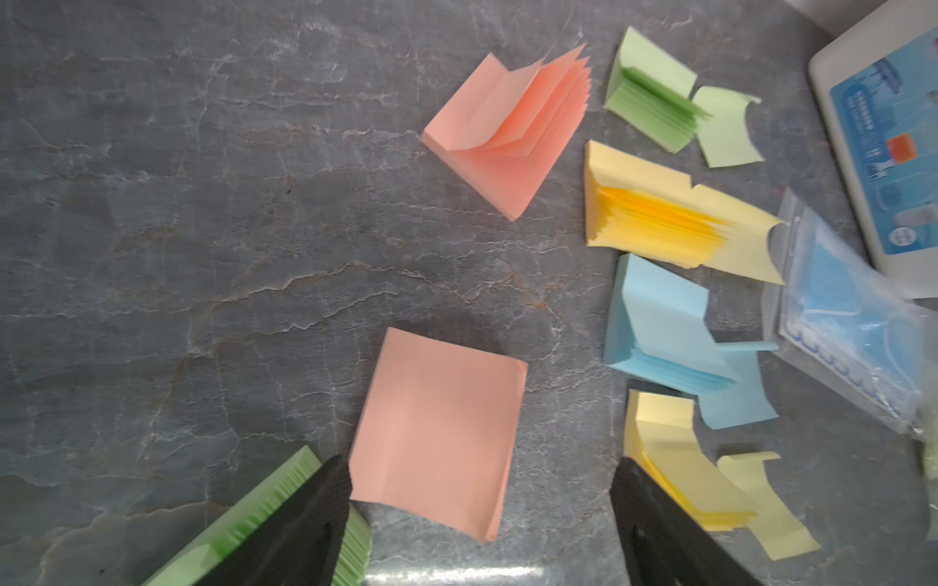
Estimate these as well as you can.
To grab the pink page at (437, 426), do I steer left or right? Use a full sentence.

Measured against the claw, the pink page at (437, 426) lies left.

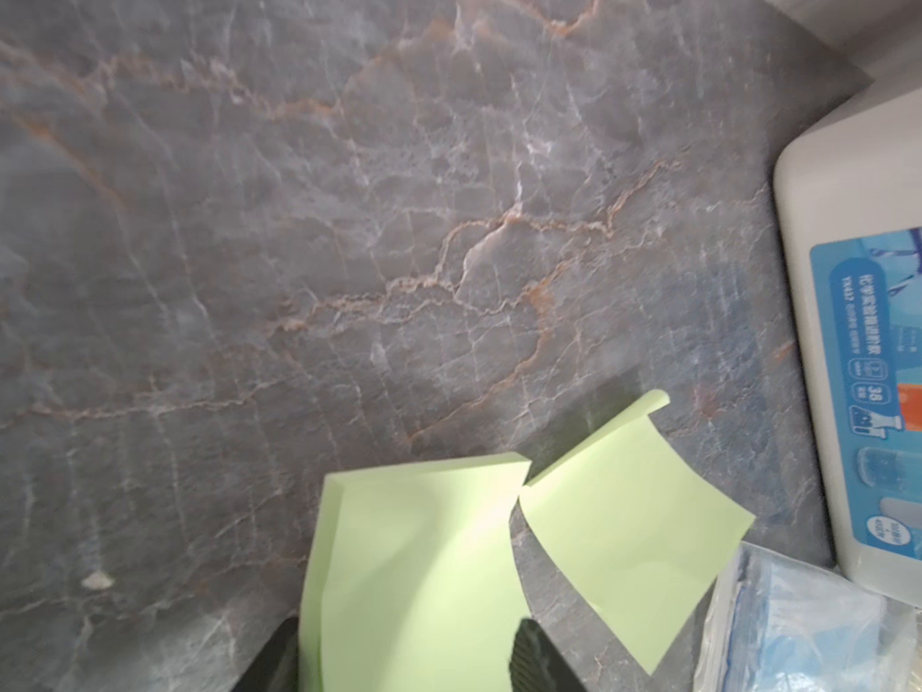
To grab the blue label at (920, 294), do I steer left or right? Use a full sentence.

Measured against the claw, the blue label at (920, 294) lies right.

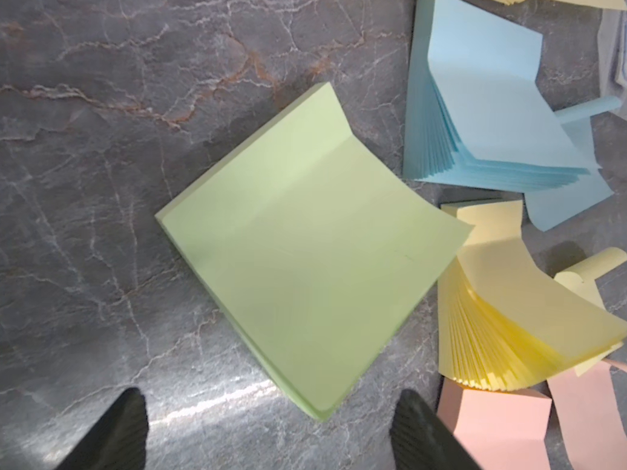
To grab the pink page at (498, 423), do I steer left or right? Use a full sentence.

Measured against the claw, the pink page at (498, 423) lies right.

